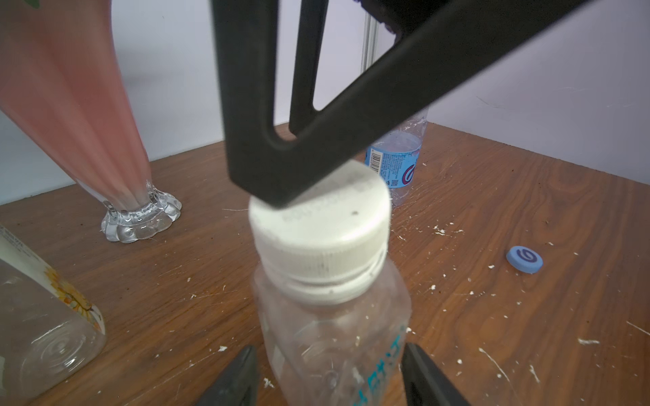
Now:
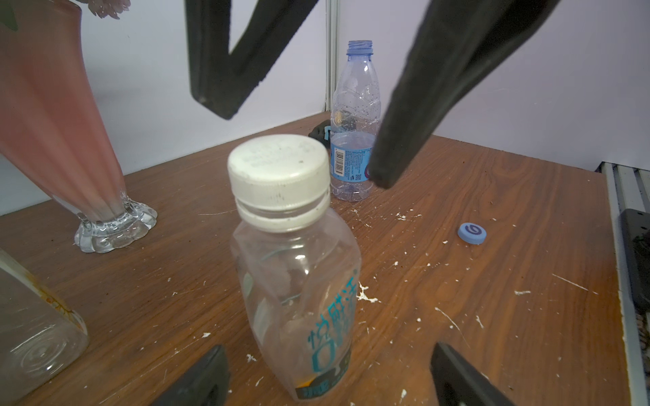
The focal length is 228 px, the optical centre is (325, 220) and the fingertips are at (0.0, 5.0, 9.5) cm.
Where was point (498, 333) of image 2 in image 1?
[559, 391]
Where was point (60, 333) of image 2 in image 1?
[79, 329]
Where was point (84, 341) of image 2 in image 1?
[101, 340]
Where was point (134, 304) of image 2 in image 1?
[153, 303]
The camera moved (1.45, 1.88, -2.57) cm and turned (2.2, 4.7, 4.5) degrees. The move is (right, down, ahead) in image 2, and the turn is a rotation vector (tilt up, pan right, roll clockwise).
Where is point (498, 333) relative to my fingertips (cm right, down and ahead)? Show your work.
Same point in image 1: (559, 391)
Lens distortion: small
With the camera's turn undone = (559, 391) rotated by (-2.2, -4.7, -4.5) degrees = (541, 373)
Shift in x = 541 - 498 = 43 px
Pixels from centre = 541 - 325 = 216 px
Depth = (focal length * move right - pixels from centre * move ahead) / shift = (228 * 1.45 - 216 * (-2.57)) / 43 = (330.6 - (-555.12)) / 43 = 885.72 / 43 = 20.6 cm
Right of the camera ~ 15.7 cm
Down from the camera ~ 9.5 cm
Offset = (right, down, depth) - fingertips = (15.7, 9.5, 20.6) - (0.0, 5.0, 9.5) = (15.7, 4.5, 11.1) cm
Between the fingers? no
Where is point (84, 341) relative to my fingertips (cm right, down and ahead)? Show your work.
Same point in image 1: (101, 340)
Lens distortion: small
With the camera's turn undone = (101, 340) rotated by (-2.2, -4.7, -4.5) degrees = (67, 383)
Shift in y = 383 - 341 = 42 px
Pixels from centre = 383 - 220 = 163 px
Depth = (focal length * move down - pixels from centre * move ahead) / shift = (228 * 1.88 - 163 * (-2.57)) / 42 = (428.64 - (-418.91)) / 42 = 847.55 / 42 = 20.2 cm
Right of the camera ~ -21.6 cm
Down from the camera ~ 10.0 cm
Offset = (right, down, depth) - fingertips = (-21.6, 10.0, 20.2) - (0.0, 5.0, 9.5) = (-21.6, 5.0, 10.7) cm
Between the fingers? no
